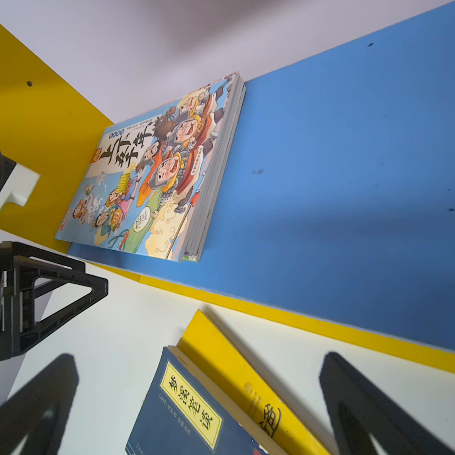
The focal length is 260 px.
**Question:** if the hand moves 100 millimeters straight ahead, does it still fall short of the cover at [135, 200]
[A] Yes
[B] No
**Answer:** A

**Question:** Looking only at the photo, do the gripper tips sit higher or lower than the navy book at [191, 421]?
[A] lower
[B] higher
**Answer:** B

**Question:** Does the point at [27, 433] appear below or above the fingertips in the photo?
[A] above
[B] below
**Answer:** B

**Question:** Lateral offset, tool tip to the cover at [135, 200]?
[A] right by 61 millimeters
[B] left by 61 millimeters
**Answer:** B

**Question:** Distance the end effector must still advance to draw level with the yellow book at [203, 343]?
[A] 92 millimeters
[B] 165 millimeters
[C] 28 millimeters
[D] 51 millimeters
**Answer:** B

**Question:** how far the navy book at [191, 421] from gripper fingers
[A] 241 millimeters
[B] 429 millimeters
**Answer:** A

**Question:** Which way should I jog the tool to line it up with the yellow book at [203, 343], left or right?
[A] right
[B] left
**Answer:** A

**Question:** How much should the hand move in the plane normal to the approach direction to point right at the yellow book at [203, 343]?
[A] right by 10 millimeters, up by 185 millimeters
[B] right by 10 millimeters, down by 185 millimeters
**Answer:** B

